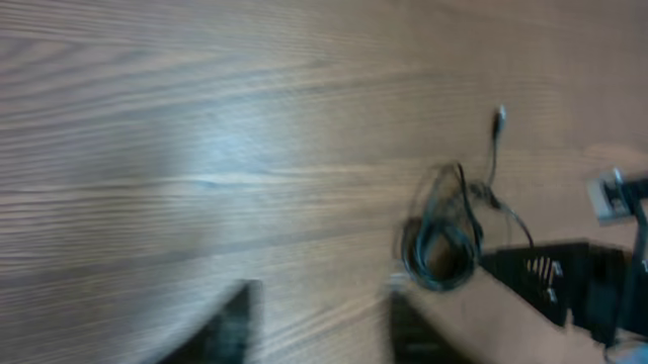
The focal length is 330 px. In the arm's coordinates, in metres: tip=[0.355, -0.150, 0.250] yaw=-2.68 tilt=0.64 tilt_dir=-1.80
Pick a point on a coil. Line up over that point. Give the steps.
Coil: pixel (443, 238)
Spot straight below the gripper: (213, 219)
Gap right in the picture ~ 0.305 m
Gap up in the picture ~ -0.036 m
Picture right, in the arm's axes = (cos(yaw), sin(yaw)) = (cos(-2.68), sin(-2.68)) = (-0.895, -0.445)
Picture up, in the arm's axes = (-sin(yaw), cos(yaw)) = (0.445, -0.895)
Move = gap right * picture right + gap up * picture up = 0.305 * (-0.895, -0.445) + (-0.036) * (0.445, -0.895) = (-0.289, -0.104) m
Target = tip + move = (0.355, -0.150) + (-0.289, -0.104) = (0.066, -0.254) m
Length of the move = sqrt((-0.289)**2 + (-0.104)**2) = 0.307 m
Already lined up (within 0.02 m)? 0.307 >= 0.02, so no
